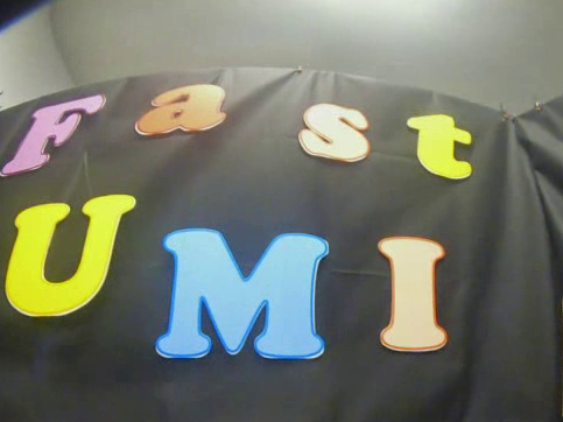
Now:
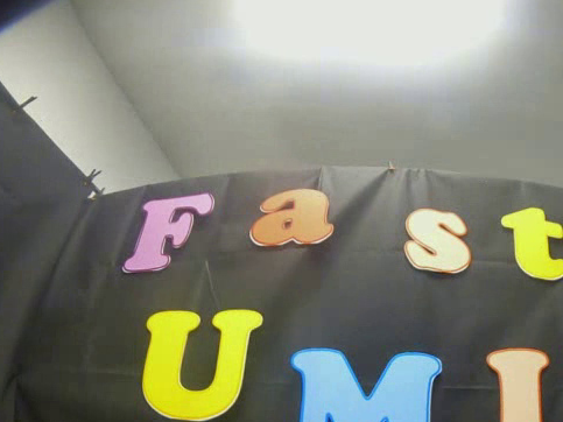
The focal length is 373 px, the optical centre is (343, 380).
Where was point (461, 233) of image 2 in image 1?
[362, 128]
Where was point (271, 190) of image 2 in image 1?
[167, 87]
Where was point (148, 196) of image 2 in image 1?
[41, 104]
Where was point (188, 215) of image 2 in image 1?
[76, 115]
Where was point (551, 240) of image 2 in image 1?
[458, 144]
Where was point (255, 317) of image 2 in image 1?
[128, 201]
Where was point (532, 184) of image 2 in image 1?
[446, 96]
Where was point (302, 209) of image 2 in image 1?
[195, 101]
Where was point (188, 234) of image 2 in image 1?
[72, 133]
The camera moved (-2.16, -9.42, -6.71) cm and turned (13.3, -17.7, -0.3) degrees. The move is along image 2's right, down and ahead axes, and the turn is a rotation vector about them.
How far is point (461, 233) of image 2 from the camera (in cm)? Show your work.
Match in image 1: (362, 128)
Lens distortion: too large to triangulate
Depth by eye ≈ 89.9 cm
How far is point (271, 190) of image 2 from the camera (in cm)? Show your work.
Match in image 1: (167, 87)
Lens distortion: too large to triangulate
Depth by eye ≈ 98.2 cm
